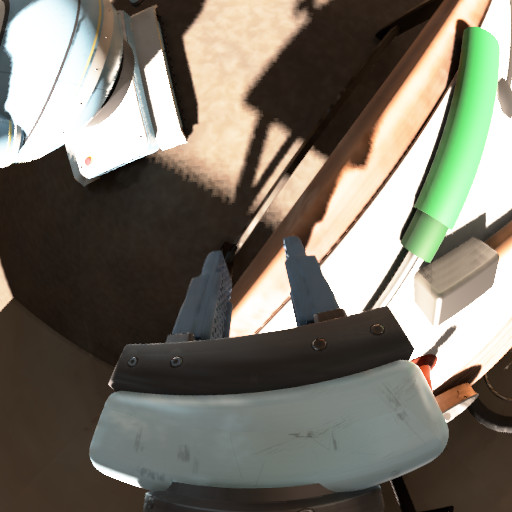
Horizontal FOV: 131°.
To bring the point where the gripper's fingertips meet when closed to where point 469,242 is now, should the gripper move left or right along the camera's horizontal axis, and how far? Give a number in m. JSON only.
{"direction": "right", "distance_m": 0.207}

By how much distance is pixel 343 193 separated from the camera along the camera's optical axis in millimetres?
140

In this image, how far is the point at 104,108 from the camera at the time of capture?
490 millimetres

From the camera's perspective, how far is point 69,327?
1384mm

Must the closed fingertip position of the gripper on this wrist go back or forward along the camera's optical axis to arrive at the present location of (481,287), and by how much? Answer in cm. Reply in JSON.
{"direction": "back", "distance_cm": 2.3}

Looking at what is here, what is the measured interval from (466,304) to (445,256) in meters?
0.05

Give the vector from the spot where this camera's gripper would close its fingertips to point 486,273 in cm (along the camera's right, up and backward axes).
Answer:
(20.4, -1.2, 3.0)

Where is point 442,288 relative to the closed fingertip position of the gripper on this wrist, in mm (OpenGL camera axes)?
(150, -22, 17)

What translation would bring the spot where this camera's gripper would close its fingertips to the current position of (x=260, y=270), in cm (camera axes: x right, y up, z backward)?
(0.3, -0.8, -2.7)

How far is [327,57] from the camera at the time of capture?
2.076ft

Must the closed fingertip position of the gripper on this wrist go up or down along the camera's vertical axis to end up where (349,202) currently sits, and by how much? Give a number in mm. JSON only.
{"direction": "up", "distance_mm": 41}

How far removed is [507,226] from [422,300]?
0.483 ft

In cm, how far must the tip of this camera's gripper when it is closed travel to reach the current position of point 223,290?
3.4

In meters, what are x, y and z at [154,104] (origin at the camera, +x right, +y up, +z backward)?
(-0.361, 0.538, -0.614)

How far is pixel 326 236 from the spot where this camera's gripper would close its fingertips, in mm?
54

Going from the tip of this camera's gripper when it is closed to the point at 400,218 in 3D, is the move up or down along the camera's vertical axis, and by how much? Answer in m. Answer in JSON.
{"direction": "up", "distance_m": 0.032}

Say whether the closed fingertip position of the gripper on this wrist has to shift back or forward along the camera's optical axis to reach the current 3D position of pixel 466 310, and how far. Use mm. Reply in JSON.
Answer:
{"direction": "forward", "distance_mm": 47}

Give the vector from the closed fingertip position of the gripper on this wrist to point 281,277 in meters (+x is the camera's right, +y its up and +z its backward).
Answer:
(0.019, -0.013, -0.019)

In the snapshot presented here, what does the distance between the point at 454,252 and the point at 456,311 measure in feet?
0.18

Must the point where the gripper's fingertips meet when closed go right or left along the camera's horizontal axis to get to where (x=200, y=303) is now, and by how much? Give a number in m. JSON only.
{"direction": "left", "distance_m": 0.026}
